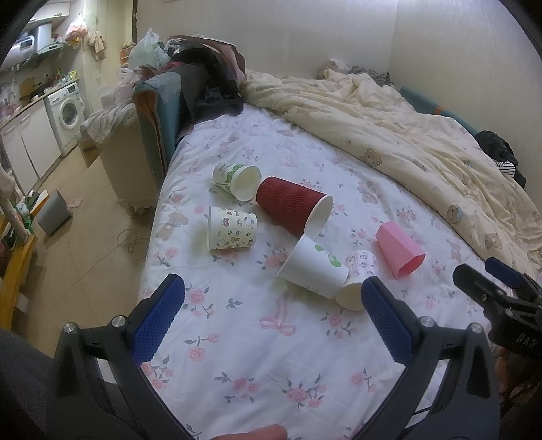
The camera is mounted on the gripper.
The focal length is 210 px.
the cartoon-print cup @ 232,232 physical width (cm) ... 7
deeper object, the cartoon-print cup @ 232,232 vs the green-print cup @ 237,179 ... green-print cup
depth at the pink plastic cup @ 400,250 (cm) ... 30
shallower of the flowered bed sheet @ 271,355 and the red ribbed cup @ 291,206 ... flowered bed sheet
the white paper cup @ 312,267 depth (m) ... 0.25
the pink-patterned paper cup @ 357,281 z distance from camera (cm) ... 24
